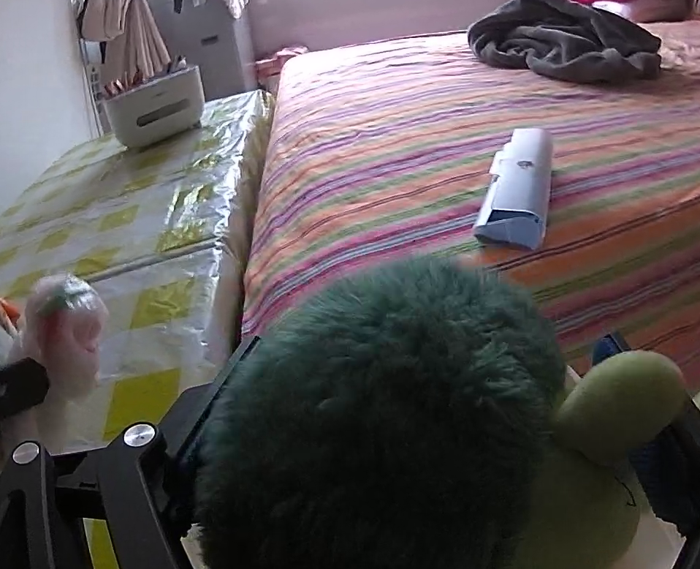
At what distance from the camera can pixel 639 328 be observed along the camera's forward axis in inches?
13.06

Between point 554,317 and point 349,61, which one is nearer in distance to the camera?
point 554,317

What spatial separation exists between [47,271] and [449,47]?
1.06 metres

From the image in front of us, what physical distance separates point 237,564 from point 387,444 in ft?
0.11

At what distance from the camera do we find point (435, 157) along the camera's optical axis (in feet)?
1.50

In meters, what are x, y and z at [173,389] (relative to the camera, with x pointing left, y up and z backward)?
(0.117, -0.071, -0.276)

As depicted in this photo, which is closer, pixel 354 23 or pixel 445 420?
pixel 445 420

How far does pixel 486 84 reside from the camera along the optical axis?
2.309 feet

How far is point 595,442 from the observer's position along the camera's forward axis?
0.07 m

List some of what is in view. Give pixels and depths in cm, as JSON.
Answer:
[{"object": "green plush toy", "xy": [383, 448], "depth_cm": 6.7}]

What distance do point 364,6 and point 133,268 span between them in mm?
2492

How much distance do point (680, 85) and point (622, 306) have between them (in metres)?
0.59

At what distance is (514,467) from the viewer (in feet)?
0.22

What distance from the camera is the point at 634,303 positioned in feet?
1.04

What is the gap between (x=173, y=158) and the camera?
69.1 centimetres

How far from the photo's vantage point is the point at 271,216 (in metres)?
0.49

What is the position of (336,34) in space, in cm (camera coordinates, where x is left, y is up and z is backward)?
(12.7, 146.4, -238.3)

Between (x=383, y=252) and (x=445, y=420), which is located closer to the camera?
(x=445, y=420)
